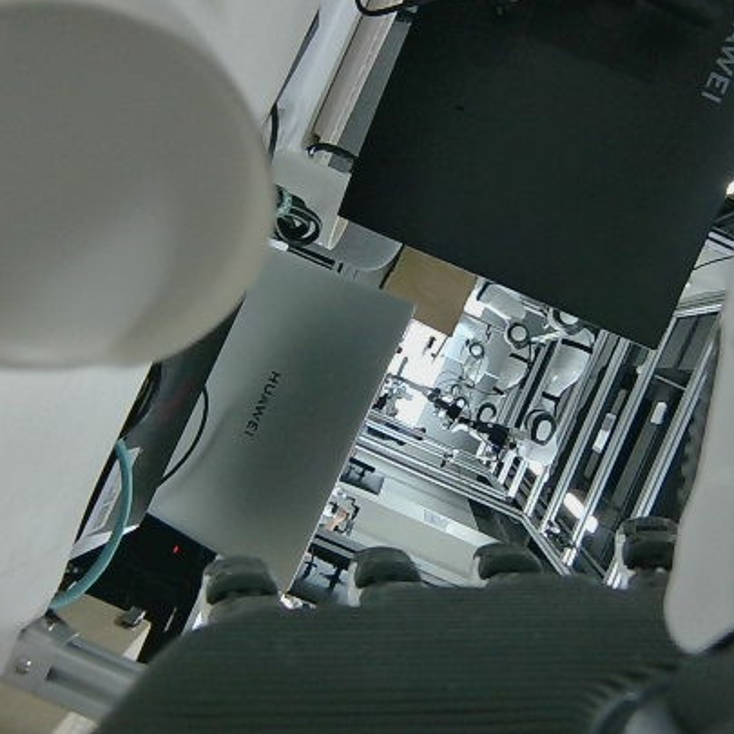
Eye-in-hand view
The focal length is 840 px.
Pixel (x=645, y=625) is 7.3 in above the table.
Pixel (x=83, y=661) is 1.7 in above the table.
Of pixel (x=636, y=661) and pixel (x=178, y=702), pixel (x=178, y=702) is lower.
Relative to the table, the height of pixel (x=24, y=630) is 0.0 in.
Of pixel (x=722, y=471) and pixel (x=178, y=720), pixel (x=722, y=471) is higher.
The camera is 5.8 in above the table.
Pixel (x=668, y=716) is 7.3 in above the table.
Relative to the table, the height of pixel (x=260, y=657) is 5.7 in.
